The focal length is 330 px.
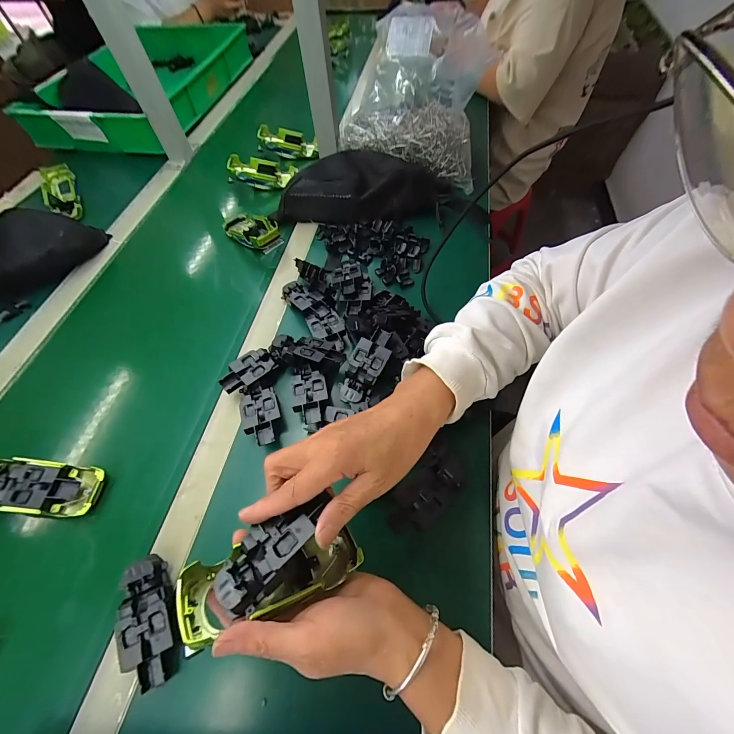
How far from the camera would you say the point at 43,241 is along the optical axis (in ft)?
1.752

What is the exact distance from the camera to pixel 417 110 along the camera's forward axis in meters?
0.614

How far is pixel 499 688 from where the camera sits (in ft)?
0.779

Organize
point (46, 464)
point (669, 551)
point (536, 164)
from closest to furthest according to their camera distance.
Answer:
1. point (669, 551)
2. point (46, 464)
3. point (536, 164)

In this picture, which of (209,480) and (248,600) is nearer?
(248,600)

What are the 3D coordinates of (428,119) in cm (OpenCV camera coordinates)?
(11.1, -44.6, 59.5)

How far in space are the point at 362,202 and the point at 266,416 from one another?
388 mm

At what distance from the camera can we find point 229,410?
412 millimetres

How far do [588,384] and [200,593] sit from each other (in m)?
0.325

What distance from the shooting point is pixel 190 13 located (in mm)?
1226

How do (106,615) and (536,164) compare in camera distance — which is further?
(536,164)

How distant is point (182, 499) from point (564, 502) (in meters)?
0.377

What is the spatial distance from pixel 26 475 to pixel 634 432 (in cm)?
56.6

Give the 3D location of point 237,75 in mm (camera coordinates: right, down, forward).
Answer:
(-415, -937, 1065)

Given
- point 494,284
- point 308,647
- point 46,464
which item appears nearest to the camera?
point 308,647

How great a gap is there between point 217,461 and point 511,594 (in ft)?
1.111

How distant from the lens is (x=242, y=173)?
0.672 meters

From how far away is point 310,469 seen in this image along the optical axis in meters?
0.241

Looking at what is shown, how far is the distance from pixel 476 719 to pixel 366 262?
0.515m

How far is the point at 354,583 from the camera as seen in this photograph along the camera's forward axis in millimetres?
266

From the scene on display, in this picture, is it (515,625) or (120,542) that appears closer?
(515,625)

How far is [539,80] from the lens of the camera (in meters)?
0.753

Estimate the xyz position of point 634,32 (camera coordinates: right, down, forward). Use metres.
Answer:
(1.124, -1.405, 1.391)
